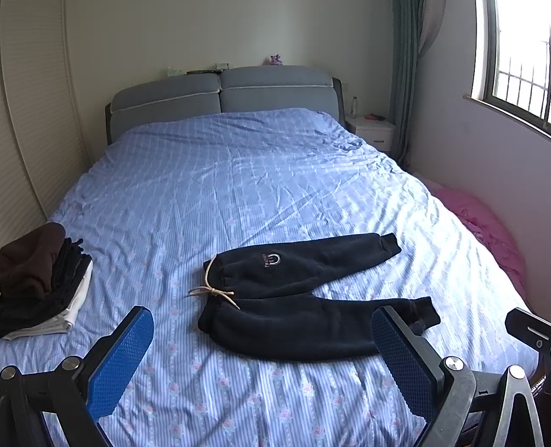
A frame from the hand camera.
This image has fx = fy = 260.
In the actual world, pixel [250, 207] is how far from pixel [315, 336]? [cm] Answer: about 49.9 cm
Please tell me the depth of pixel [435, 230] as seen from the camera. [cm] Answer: about 75.2 cm
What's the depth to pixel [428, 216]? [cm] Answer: about 81.5 cm
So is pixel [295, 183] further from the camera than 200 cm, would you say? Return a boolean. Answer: false
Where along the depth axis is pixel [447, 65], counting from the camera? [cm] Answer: about 137.3 cm
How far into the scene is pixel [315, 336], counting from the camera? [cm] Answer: about 46.4 cm
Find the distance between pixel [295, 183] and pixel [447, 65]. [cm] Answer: about 166.7 cm
